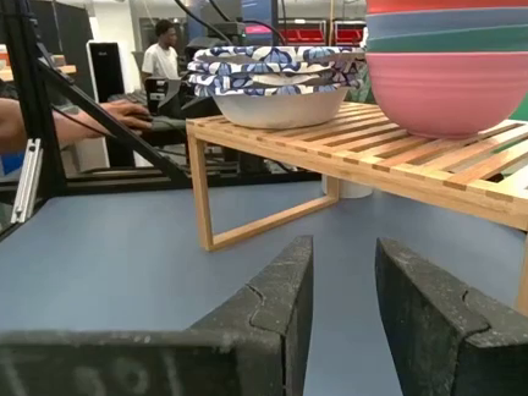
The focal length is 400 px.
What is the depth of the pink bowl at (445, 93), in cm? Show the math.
Real size ≈ 12.0 cm
Edges: (376, 95), (523, 94)
Size in the image = √((523 − 376)² + (95 − 94)²) = 147 px
Distance from the camera = focal length × real size / size in the image = 400 × 12.0 / 147 = 32.7 cm
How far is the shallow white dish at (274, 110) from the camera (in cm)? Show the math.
Real size ≈ 12.1 cm
Edges: (224, 113), (338, 106)
Size in the image = √((338 − 224)² + (113 − 106)²) = 114 px
Distance from the camera = focal length × real size / size in the image = 400 × 12.1 / 114 = 42.5 cm
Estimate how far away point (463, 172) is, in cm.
26.0
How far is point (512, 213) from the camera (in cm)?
22.0
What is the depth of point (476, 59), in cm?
28.9
